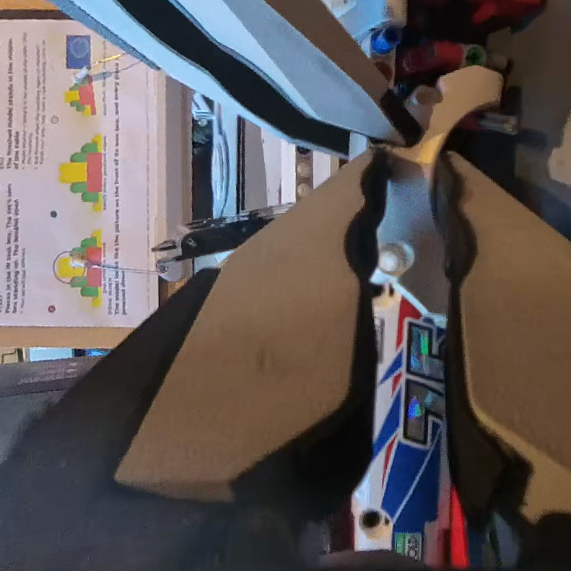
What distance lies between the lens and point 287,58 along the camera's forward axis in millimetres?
124

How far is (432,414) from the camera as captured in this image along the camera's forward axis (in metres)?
0.157

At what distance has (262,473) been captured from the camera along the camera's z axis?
0.071 meters

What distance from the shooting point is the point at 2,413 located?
490 millimetres

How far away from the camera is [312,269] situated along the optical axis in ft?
0.316

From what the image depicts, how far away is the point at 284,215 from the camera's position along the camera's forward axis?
11.0cm

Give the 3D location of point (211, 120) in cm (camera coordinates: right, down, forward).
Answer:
(-8.1, -20.2, 70.9)

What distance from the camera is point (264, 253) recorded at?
0.102m

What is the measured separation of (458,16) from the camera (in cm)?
15.0

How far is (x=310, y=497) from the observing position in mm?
76
